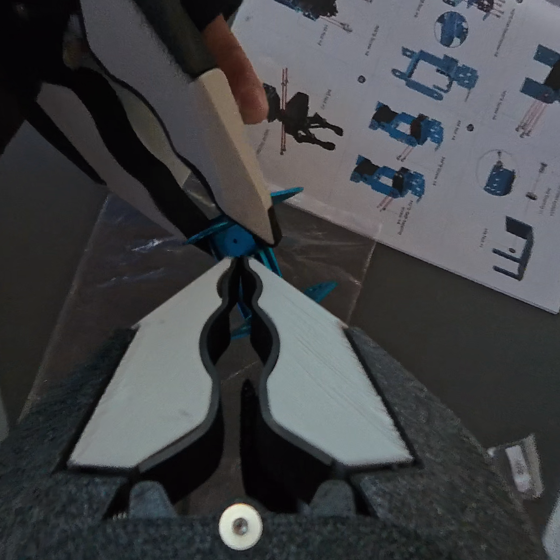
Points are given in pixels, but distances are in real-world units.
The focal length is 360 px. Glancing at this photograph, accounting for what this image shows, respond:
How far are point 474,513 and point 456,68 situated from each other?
30.0 cm

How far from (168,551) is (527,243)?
12.11 inches

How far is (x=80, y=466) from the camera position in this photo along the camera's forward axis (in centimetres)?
5.9

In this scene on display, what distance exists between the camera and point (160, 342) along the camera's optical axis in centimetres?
8.8

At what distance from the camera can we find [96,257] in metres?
0.218

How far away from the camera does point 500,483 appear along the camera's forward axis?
0.063 metres

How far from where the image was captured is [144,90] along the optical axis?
0.118 meters

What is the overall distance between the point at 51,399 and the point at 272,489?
0.199 m

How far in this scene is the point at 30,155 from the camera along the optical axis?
21.4 cm

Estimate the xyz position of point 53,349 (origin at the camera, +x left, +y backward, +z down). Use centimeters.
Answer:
(14.1, -20.8, 4.3)

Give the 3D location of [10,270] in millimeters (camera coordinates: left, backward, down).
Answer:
(167, -206, -5)

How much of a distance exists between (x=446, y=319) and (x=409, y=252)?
54 millimetres

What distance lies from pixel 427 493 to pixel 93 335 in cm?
20.8

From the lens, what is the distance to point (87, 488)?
5.5 centimetres

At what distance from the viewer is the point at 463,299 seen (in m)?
0.268

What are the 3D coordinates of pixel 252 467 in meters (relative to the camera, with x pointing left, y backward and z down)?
(0.019, -0.227, 0.122)

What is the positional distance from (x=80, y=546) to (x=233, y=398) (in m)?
0.188

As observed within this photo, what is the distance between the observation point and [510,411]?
0.269 meters
